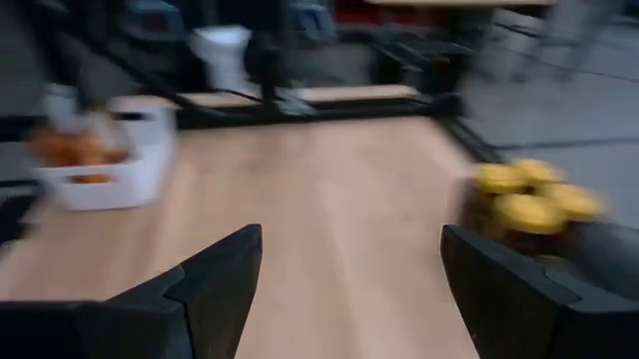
1. Guess how far point 446,82 is from the lens. Report lengths in m.
2.43 meters
2. Judging from the image, how far is point 309,23 from point 446,82 (m)?
1.28 meters
3. In three-dimensional space, how far apart are point 123,213 and point 511,87 (m)?
3.49 meters
4. How far away from the viewer does point 620,144 sit (m)?
2.29 meters
5. For the log: distance between point 91,193 and point 465,237 (m)?
0.51 meters
6. From where the camera stands, is point 91,193 or point 465,237 closer?
point 465,237
